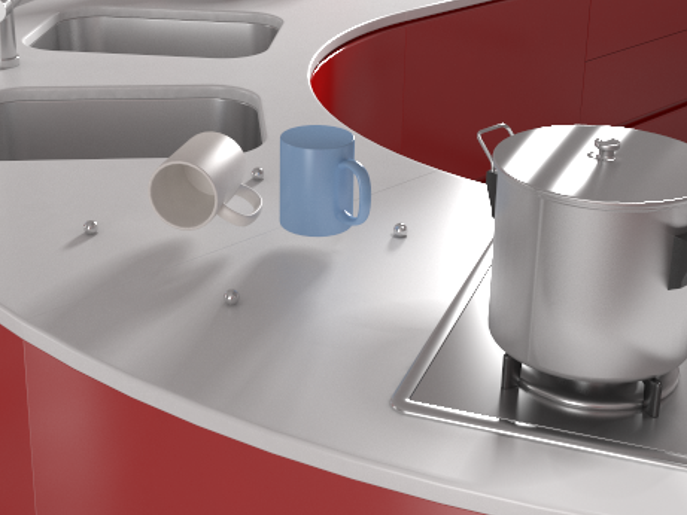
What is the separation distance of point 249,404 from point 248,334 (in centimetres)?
13

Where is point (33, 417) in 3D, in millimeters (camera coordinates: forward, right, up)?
(1300, -302, -155)

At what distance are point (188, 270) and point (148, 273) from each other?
0.14 feet

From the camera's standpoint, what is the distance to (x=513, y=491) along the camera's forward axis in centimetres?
102

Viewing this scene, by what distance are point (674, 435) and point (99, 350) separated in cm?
51

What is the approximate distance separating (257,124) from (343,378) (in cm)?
82

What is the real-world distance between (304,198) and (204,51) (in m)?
1.10

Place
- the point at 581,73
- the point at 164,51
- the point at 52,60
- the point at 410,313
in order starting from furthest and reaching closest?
the point at 581,73
the point at 164,51
the point at 52,60
the point at 410,313

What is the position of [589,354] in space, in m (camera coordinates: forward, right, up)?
(1.09, 0.20, -0.08)

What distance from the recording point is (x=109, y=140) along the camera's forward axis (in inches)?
78.0

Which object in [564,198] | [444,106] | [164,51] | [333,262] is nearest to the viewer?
[564,198]

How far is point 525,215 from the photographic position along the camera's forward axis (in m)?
1.07

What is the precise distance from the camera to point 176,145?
1997 millimetres

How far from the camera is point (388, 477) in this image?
1.05 metres

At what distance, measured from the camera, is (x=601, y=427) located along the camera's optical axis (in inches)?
43.3

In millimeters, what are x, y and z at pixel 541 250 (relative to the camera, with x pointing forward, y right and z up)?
(1072, 160, 6)

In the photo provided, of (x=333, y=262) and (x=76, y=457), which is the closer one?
(x=76, y=457)

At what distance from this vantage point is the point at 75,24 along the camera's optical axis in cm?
240

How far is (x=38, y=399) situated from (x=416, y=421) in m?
0.39

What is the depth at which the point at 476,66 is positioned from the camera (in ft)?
8.61

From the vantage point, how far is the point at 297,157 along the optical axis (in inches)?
54.2

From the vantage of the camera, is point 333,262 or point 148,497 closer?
point 148,497

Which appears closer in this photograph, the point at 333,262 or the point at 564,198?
the point at 564,198
